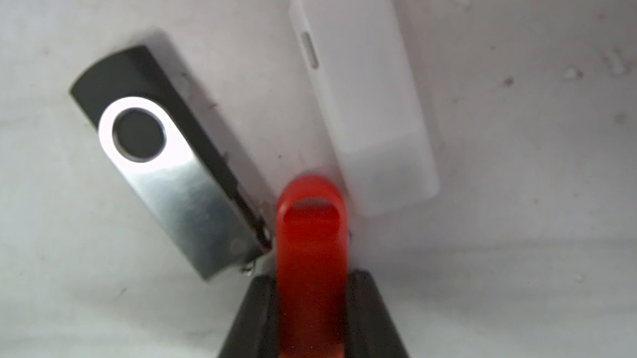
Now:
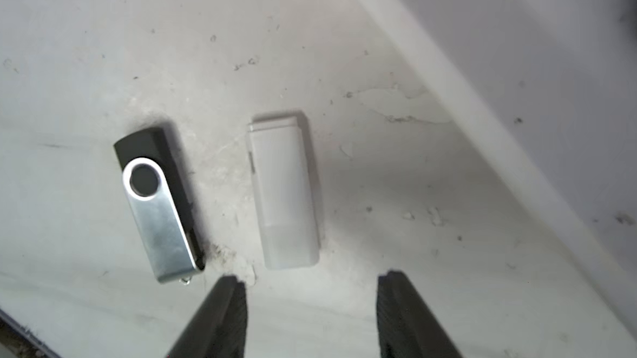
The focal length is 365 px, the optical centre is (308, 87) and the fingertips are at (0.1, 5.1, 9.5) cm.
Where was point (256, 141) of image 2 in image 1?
[309, 14]
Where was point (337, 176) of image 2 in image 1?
[450, 43]
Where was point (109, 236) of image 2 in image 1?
[111, 238]
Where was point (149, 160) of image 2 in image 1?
[136, 98]
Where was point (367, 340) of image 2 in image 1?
[526, 273]
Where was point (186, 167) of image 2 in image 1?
[203, 98]
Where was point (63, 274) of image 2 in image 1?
[61, 312]
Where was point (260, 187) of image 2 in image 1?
[328, 95]
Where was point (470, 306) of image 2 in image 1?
out of view
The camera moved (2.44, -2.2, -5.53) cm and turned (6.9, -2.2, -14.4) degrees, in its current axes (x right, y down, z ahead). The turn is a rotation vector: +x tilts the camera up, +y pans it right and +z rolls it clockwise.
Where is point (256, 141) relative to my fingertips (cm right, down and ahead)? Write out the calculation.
Match in image 1: (309, 14)
Lens distortion: small
Without the rotation = (309, 14) rotated by (-6.9, 2.2, 14.4) degrees = (335, 63)
Disparity in x = 335 - 256 = 79 px
Pixels from centre = 335 - 308 = 27 px
Depth = (focal length × move right - pixels from centre × move ahead) / disparity = (365 × 2.44 - 27 × (-5.53)) / 79 = (890.6 - (-149.31)) / 79 = 1039.91 / 79 = 13.2 cm
Right of the camera ≈ -1.9 cm
Down from the camera ≈ 1.8 cm
From the fingertips = (right, down, depth) - fingertips = (-1.9, 1.8, 13.2) - (0.1, 5.1, 9.5) = (-2.0, -3.3, 3.7) cm
Between the fingers? no
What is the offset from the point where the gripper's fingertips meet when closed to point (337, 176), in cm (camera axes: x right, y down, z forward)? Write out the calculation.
Match in image 1: (450, 43)
Lens distortion: small
Without the rotation = (450, 43) rotated by (-6.9, 2.2, 14.4) degrees = (467, 125)
Disparity in x = 467 - 337 = 130 px
Pixels from centre = 467 - 308 = 159 px
Depth = (focal length × move right - pixels from centre × move ahead) / disparity = (365 × 2.44 - 159 × (-5.53)) / 130 = (890.6 - (-879.27)) / 130 = 1769.87 / 130 = 13.6 cm
Right of the camera ≈ 1.1 cm
Down from the camera ≈ 3.1 cm
From the fingertips = (right, down, depth) - fingertips = (1.1, 3.1, 13.6) - (0.1, 5.1, 9.5) = (1.0, -2.0, 4.1) cm
Between the fingers? no
